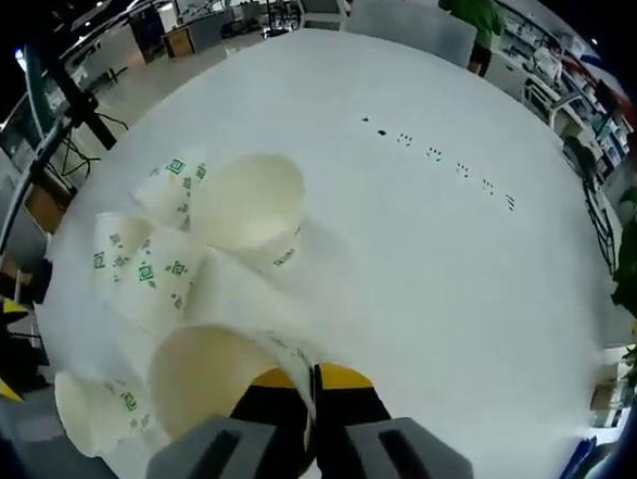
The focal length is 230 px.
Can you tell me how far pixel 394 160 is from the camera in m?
0.247

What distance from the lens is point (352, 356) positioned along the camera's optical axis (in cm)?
16.0

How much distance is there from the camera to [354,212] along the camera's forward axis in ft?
0.707

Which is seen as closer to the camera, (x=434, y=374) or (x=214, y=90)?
(x=434, y=374)

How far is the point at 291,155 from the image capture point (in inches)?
9.89

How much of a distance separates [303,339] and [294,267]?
0.061m

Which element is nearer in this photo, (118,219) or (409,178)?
(118,219)

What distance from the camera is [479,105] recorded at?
33.5 cm

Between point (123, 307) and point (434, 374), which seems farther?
point (434, 374)

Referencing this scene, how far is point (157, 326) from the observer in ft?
0.403

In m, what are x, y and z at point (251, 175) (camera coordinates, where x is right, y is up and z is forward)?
(-0.041, 0.039, 0.131)

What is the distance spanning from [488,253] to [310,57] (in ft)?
1.742

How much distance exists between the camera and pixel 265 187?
12.8 cm

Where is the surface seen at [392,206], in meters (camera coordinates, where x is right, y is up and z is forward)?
(0.074, 0.033, 0.218)

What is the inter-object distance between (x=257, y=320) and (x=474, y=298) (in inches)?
7.84

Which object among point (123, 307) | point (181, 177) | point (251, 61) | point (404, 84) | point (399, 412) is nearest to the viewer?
point (123, 307)

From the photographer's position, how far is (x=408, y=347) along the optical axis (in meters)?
0.161

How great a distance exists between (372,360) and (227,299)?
12.9 cm

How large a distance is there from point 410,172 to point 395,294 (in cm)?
14.3

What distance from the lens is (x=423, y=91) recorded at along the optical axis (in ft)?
1.102

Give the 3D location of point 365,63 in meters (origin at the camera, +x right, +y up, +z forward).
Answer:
(0.107, 0.394, 0.390)

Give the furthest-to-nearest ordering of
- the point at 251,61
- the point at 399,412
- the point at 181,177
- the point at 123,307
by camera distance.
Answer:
the point at 251,61
the point at 181,177
the point at 399,412
the point at 123,307

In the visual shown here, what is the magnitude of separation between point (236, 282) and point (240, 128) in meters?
0.223
